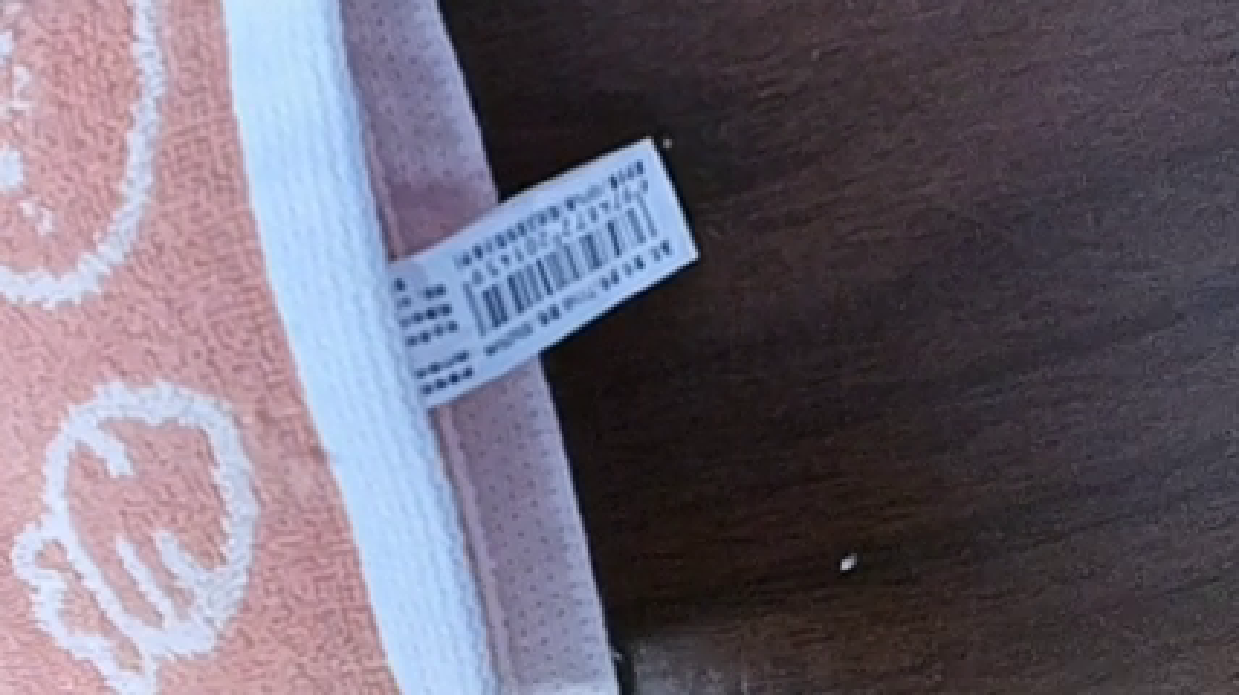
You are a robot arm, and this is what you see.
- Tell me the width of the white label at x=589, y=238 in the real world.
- 0.6 inches.
